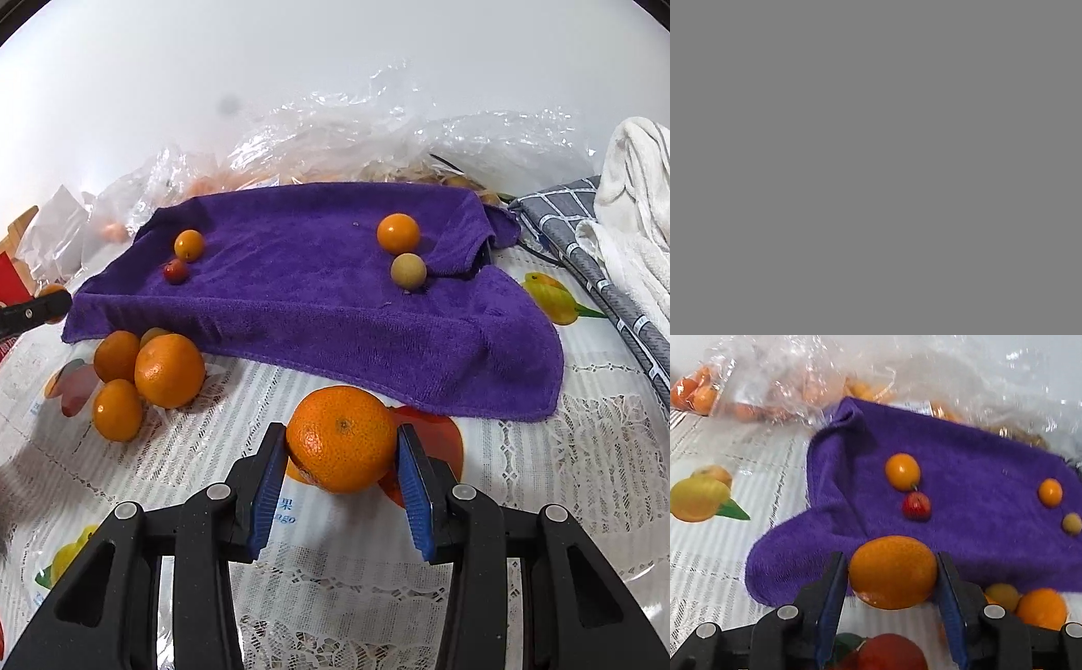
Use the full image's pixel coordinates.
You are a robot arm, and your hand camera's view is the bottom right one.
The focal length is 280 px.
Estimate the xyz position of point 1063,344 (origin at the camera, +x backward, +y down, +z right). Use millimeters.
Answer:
(-361, -285, 340)

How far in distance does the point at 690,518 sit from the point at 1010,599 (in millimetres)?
240

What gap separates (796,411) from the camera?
0.27m

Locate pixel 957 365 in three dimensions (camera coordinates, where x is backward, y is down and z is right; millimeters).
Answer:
(-348, -193, 115)

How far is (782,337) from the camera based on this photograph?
0.882 feet

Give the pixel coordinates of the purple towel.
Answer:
(976, 464)

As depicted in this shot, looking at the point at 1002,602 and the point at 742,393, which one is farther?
the point at 742,393

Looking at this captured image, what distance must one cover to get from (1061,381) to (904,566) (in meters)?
0.53

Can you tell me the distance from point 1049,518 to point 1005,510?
6.9cm

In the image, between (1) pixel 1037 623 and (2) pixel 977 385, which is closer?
(1) pixel 1037 623

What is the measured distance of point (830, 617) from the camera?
3.33 inches

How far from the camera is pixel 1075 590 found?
0.684 ft

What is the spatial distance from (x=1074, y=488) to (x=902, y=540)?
0.33 meters

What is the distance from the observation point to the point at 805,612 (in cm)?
8.1

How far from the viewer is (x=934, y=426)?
0.32m

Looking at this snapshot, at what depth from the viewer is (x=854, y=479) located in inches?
9.80

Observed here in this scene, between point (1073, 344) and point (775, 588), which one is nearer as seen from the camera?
point (775, 588)

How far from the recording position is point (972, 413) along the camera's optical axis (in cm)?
34.5
